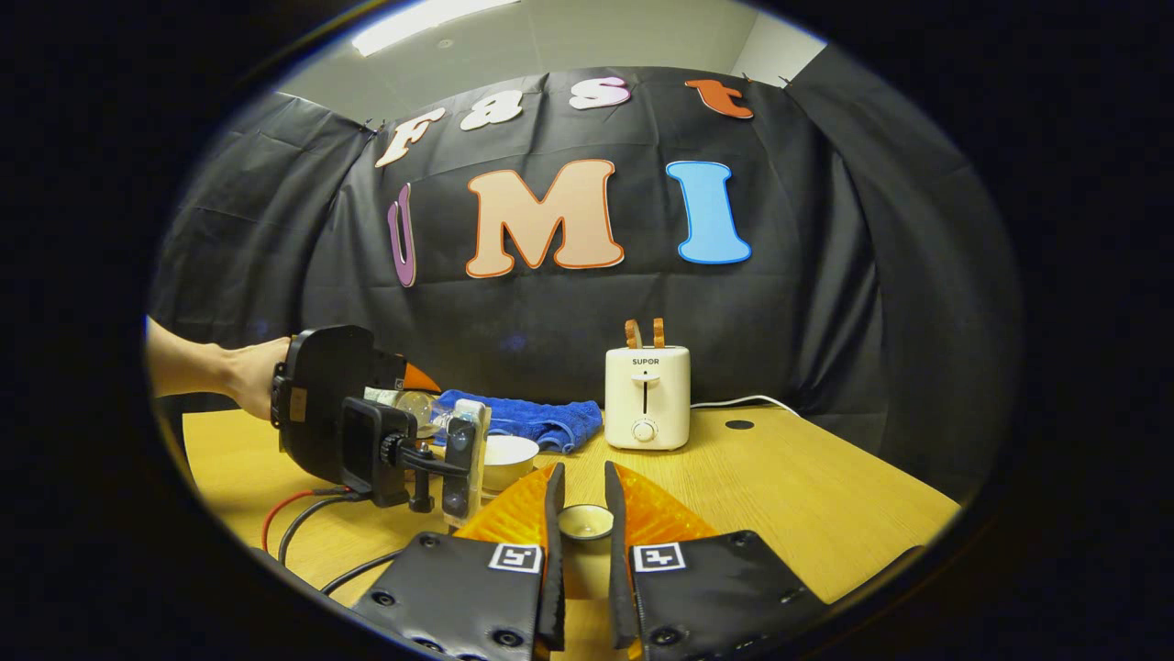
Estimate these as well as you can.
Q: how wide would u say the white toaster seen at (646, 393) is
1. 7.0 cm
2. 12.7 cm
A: 2
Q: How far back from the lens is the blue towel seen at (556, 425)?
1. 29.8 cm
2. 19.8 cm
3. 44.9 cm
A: 3
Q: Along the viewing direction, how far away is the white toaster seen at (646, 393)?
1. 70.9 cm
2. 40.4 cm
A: 2
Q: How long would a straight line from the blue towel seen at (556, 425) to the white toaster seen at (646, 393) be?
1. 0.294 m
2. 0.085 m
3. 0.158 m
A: 3
